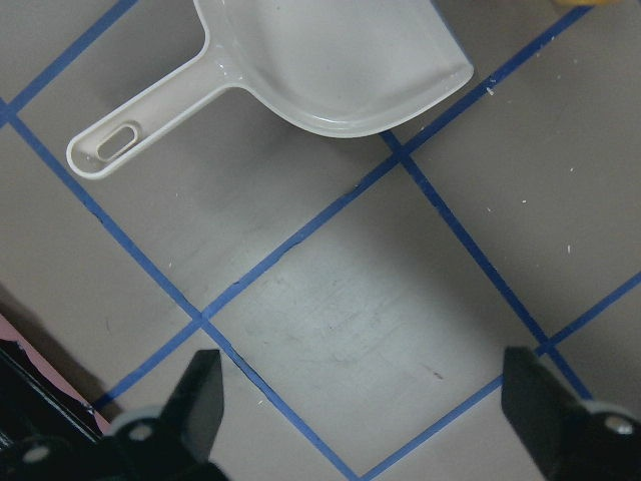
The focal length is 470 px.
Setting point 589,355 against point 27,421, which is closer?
point 27,421

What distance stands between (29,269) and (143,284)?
0.332ft

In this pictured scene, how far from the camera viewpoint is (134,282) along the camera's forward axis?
0.425 m

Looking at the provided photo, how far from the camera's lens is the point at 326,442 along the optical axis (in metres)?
0.469

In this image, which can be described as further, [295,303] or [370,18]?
[295,303]

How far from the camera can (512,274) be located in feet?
1.437

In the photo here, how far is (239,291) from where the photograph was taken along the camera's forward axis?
0.431 metres

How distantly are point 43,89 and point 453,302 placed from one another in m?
0.402

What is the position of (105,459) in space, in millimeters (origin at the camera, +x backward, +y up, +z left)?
(-91, -43, 43)

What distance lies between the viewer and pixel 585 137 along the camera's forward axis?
0.413 m

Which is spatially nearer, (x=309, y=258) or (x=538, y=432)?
(x=538, y=432)

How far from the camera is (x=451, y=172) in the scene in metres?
0.415

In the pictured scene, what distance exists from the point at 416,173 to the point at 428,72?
0.278ft

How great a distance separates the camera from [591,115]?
1.342 ft

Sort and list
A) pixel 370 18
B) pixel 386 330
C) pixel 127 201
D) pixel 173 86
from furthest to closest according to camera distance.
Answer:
1. pixel 386 330
2. pixel 127 201
3. pixel 370 18
4. pixel 173 86

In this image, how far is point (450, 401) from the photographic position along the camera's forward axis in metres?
0.464

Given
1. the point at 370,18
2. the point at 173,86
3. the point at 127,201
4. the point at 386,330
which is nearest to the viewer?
the point at 173,86

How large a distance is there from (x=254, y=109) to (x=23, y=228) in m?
0.229

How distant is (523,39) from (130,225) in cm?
37.3

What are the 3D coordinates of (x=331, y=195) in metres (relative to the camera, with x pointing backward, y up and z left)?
(-0.415, 0.038, -0.002)

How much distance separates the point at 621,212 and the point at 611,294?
0.078 m

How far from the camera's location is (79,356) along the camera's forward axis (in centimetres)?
43.8

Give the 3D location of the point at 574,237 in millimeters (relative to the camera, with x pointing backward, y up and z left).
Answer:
(-432, 1, -227)
